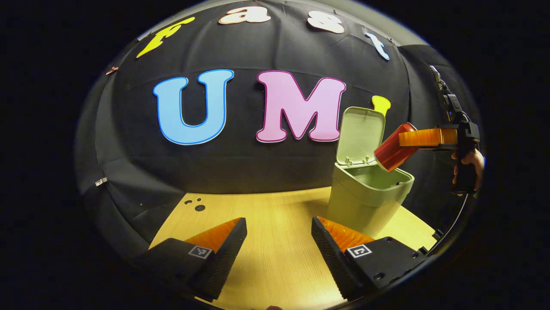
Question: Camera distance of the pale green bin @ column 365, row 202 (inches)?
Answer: 9.4in.

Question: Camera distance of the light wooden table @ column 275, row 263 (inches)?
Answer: 11.8in.

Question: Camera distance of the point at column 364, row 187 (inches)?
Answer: 9.5in.

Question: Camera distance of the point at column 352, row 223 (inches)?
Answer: 11.2in.

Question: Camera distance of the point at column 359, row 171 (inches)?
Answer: 16.2in.

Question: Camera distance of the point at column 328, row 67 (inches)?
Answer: 15.3in.

